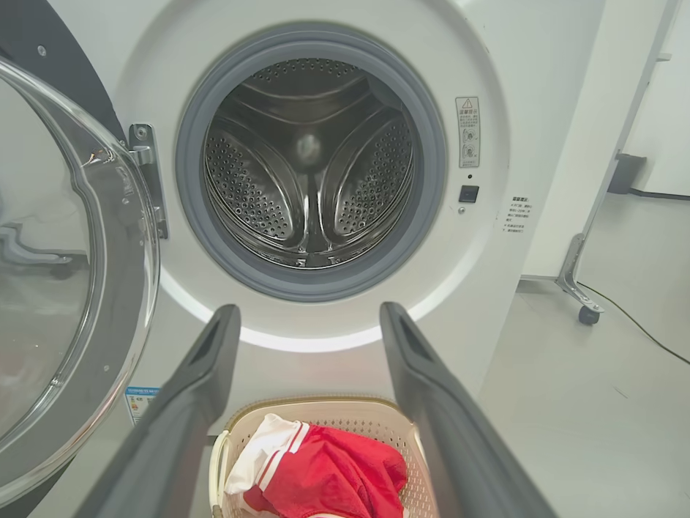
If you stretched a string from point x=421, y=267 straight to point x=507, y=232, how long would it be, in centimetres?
approx 9.7 cm
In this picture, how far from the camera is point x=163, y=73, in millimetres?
About 299 mm.
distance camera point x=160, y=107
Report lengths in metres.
The depth is 0.311 m.
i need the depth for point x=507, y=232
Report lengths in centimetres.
41.1 cm, roughly.
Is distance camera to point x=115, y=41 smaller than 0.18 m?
no
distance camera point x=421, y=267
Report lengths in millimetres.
433 mm, roughly.
